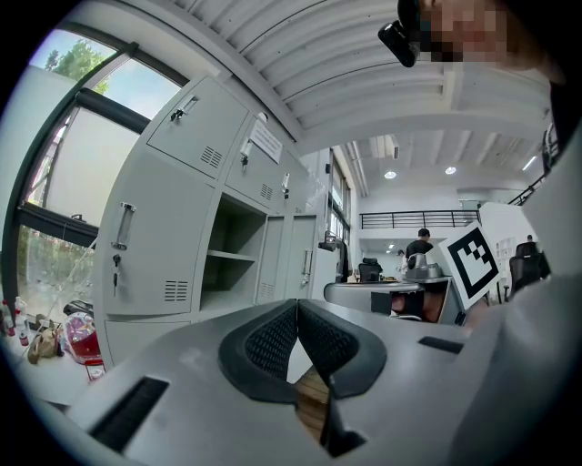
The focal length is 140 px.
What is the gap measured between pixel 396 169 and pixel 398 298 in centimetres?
688.4

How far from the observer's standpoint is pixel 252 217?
0.731m

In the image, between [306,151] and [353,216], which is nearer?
[306,151]

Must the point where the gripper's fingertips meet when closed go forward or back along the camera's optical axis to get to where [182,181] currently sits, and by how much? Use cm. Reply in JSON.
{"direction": "forward", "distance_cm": 21.9}

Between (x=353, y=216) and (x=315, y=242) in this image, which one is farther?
(x=353, y=216)

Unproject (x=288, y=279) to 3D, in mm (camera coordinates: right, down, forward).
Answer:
(-19, 188, 527)

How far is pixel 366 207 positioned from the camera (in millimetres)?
6226

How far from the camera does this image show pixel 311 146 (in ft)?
5.497

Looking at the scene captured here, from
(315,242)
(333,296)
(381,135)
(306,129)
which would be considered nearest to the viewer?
(333,296)

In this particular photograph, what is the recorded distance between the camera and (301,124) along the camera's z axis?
1593mm

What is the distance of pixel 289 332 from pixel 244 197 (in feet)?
1.743

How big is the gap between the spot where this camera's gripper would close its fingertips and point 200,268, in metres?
0.409

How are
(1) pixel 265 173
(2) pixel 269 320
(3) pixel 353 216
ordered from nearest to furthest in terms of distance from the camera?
(2) pixel 269 320, (1) pixel 265 173, (3) pixel 353 216

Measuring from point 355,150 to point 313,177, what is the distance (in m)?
4.566

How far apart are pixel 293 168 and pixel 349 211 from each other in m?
5.864

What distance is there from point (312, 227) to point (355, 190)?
21.688 feet

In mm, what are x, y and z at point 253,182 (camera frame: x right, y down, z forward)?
(-176, -219, 570)

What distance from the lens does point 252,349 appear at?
0.176ft

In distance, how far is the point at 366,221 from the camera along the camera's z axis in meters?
6.183

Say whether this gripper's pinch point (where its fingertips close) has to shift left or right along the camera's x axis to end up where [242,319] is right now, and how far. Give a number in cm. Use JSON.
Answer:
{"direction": "left", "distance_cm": 3.7}

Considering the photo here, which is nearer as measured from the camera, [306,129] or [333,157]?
[306,129]

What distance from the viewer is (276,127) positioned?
141.0 centimetres

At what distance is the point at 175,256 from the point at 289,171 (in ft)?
2.380

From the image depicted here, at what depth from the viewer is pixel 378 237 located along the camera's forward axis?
5.681 metres

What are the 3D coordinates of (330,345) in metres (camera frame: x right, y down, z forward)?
(0.021, 0.066, 0.065)

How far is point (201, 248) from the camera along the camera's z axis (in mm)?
386

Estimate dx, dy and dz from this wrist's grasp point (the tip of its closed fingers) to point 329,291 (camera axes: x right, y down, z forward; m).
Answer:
(0.033, 0.013, 0.035)
